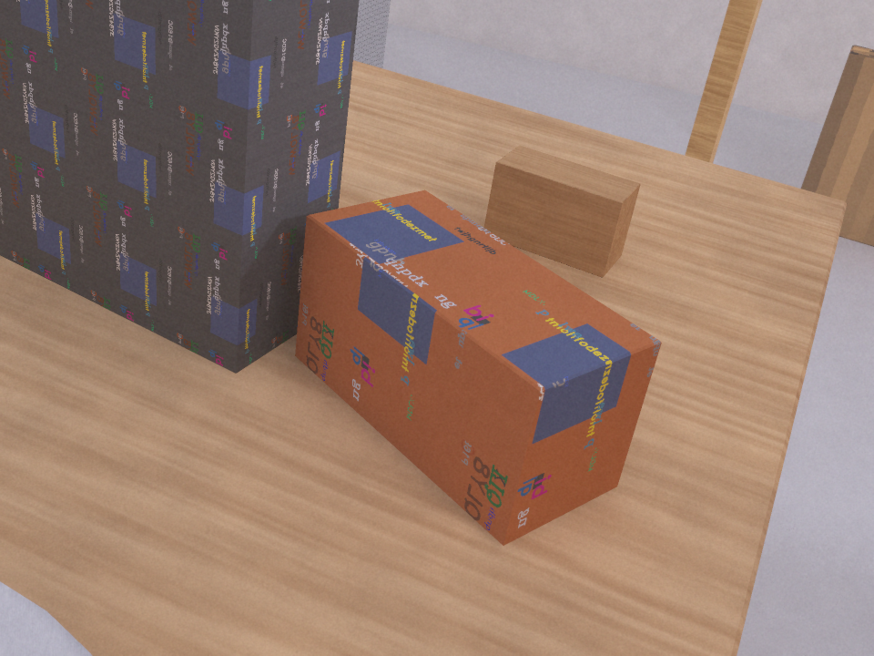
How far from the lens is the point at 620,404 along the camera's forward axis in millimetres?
364

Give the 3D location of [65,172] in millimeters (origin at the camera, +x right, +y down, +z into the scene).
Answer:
(-157, -65, 428)

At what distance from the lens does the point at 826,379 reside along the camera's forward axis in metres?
1.819

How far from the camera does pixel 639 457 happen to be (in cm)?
41.5

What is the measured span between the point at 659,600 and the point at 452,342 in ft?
0.373

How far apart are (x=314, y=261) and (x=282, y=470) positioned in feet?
0.283

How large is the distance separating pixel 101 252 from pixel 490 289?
0.176 metres

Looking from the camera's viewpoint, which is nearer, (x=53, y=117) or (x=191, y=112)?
(x=191, y=112)

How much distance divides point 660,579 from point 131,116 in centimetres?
26.3

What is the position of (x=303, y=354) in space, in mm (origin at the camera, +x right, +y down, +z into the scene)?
(-57, 11, 435)

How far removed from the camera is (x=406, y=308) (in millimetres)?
369

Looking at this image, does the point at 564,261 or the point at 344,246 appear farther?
the point at 564,261

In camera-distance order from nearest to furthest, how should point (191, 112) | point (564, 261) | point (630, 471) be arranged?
point (191, 112), point (630, 471), point (564, 261)

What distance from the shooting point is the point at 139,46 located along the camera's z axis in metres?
0.378

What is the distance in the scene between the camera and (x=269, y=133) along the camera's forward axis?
380 millimetres

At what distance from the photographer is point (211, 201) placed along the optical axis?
1.282 ft

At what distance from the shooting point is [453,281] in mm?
376
